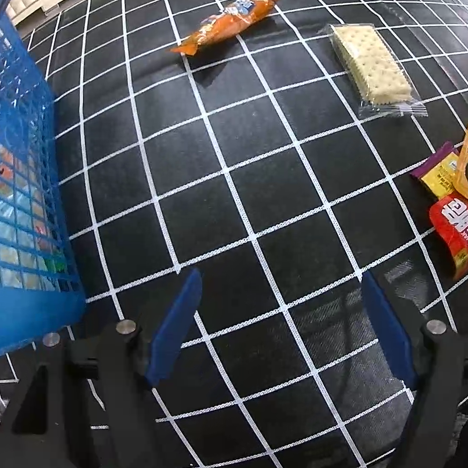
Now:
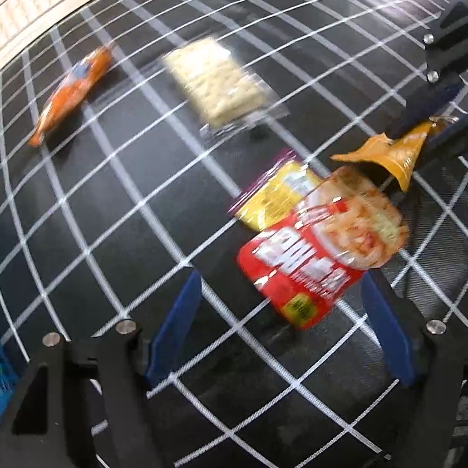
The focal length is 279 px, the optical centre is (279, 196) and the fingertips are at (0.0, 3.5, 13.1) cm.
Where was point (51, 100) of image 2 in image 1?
[213, 21]
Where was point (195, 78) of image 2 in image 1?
[361, 56]
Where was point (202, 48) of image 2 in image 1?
[366, 34]
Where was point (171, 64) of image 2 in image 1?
[339, 35]
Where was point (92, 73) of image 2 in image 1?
[254, 13]
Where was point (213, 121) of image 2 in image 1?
[372, 98]
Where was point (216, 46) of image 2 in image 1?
[376, 36]
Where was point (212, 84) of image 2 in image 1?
[374, 67]
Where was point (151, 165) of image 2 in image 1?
[307, 114]
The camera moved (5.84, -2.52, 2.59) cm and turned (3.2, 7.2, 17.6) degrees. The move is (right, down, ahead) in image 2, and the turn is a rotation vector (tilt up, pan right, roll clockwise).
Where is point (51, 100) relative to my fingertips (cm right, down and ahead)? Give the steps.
Match in image 1: (213, 21)
Lens distortion: too large to triangulate
Depth by eye ≈ 14.1 cm
Right of the camera ≈ -16.4 cm
Down from the camera ≈ -6.9 cm
From the fingertips = (right, down, depth) − fingertips = (-16.4, -6.9, 14.1) − (0.0, 3.5, 13.1) = (-16.4, -10.4, 1.0) cm
Between the fingers? no
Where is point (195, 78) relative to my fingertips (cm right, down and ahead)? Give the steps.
Match in image 1: (361, 56)
Lens distortion: too large to triangulate
Depth by eye ≈ 16.3 cm
Right of the camera ≈ -5.4 cm
Down from the camera ≈ -7.7 cm
From the fingertips = (right, down, depth) − fingertips = (-5.4, -7.7, 16.3) − (0.0, 3.5, 13.1) = (-5.4, -11.2, 3.2) cm
Between the fingers? no
